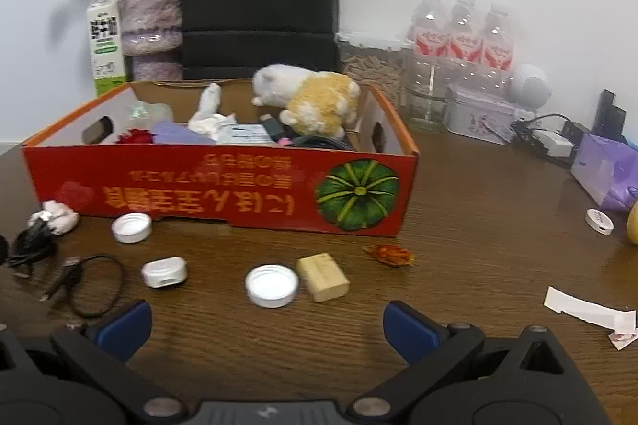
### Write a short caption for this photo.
Cluttered wooden table with an open red box

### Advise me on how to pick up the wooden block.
Close the jaws gently on two opposite sides of the block and lift it straight up.

### Find which of the white cap at [272, 285] and the red cardboard box at [221, 198] lies farther from the camera.
red cardboard box

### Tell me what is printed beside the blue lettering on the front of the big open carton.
The lettering is actually gold or yellow rather than blue, and beside it is a round green picture with yellow lines.

### How wide does the white cap at [272, 285] measure? I need it in meters. A rough figure will do. Just the number.
0.03

### Where along the depth axis is the plush toy at [316, 95], counting from the camera? I need it in meters. A rough figure will do. Just the number.
0.32

